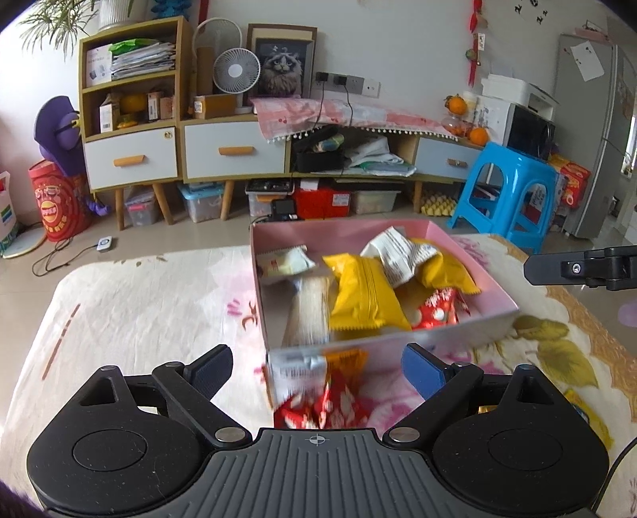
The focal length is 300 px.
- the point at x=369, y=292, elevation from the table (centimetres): 5
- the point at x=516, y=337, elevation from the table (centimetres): 0
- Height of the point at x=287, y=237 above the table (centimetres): 3
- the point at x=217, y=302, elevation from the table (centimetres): 0
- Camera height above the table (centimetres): 20
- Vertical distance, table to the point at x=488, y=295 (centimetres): 3
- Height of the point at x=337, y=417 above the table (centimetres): 2
